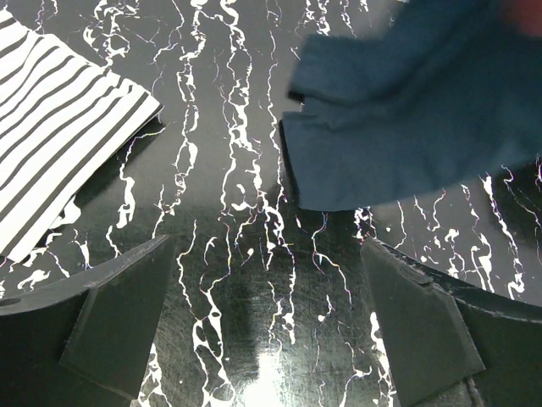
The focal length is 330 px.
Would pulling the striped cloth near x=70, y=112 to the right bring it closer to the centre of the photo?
yes
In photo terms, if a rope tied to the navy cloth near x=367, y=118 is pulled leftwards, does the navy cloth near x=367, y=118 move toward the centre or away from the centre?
toward the centre
